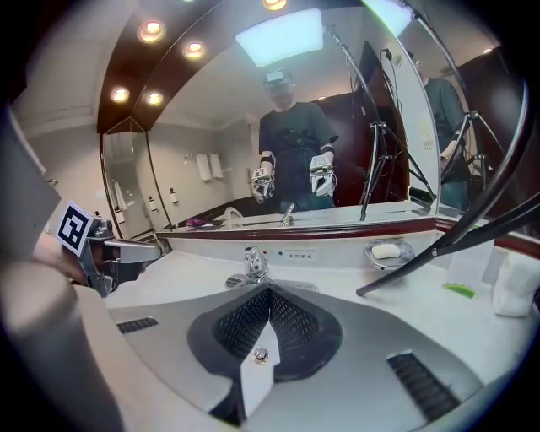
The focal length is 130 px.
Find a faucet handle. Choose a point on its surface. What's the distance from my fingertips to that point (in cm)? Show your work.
Where the fingertips would meet: at (263, 277), depth ~ 10.7 cm
Faucet handle: at (256, 266), depth ~ 26.7 cm
Ahead = object depth - fingertip depth = 26.7 - 10.7 = 16.0 cm
Right of the fingertips ~ -2.6 cm
Down from the fingertips ~ 5.3 cm
Straight-line distance = sqrt(ahead**2 + right**2 + down**2) = sqrt(16.0**2 + (-2.6)**2 + 5.3**2) = 17.1 cm
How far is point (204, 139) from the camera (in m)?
1.607
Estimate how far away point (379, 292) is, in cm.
20.4
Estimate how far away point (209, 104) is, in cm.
124.7
